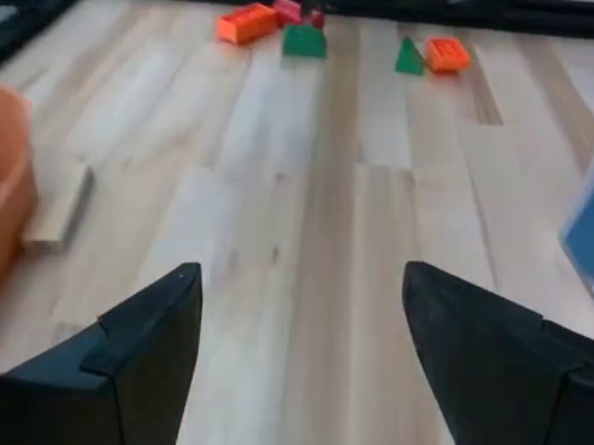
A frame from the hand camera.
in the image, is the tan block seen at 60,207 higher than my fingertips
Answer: yes
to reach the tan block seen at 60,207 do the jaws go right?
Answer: no
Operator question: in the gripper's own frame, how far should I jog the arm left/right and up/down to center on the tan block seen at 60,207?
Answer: left by 5.6 in, down by 1.9 in
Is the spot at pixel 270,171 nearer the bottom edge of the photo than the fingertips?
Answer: no
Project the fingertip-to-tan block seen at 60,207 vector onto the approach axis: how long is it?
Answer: 7.3 in
